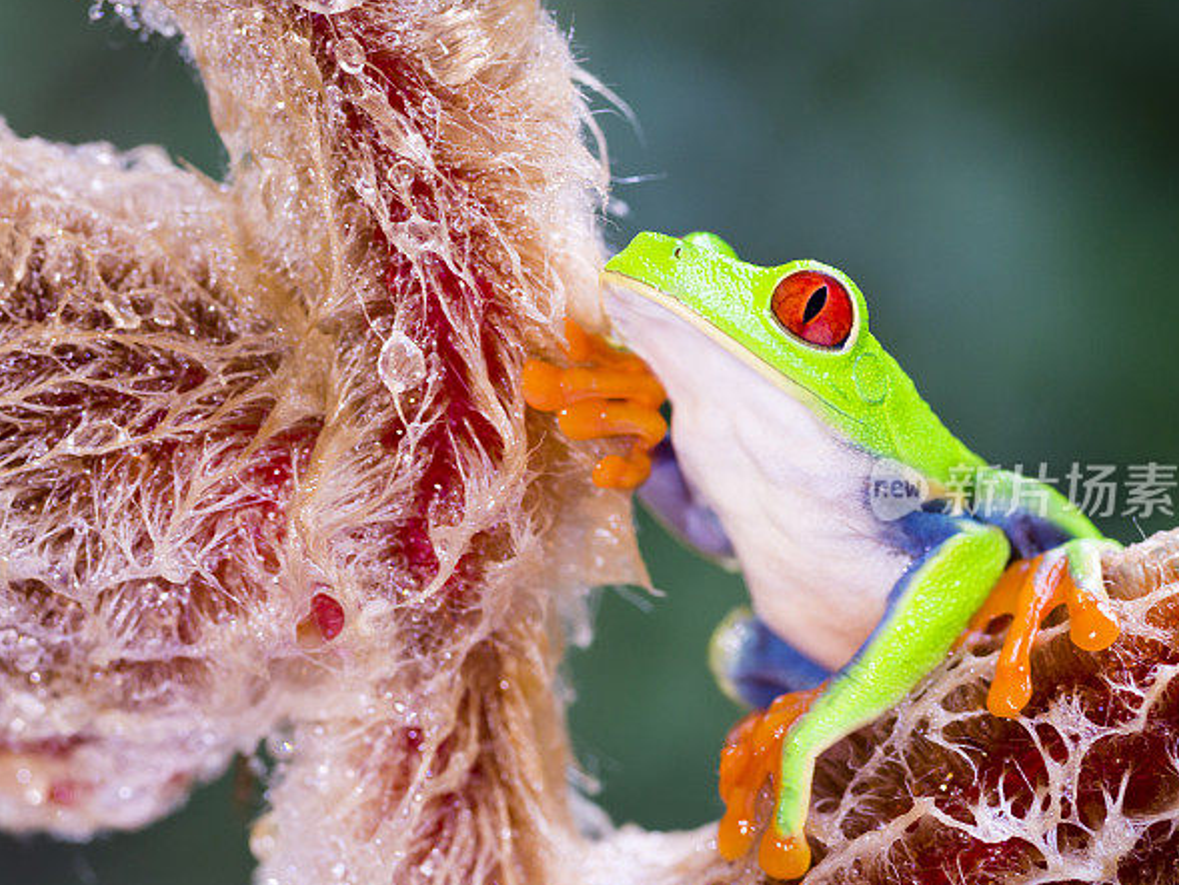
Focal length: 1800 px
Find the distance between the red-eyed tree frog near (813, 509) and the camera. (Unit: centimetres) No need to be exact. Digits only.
13
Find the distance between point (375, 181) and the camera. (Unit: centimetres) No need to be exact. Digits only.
12
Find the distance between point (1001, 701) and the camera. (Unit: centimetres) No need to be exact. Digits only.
12
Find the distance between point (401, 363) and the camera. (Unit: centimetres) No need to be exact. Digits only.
12
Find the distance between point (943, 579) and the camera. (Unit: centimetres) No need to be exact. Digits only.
13
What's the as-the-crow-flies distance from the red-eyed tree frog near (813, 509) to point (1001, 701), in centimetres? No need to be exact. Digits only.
2
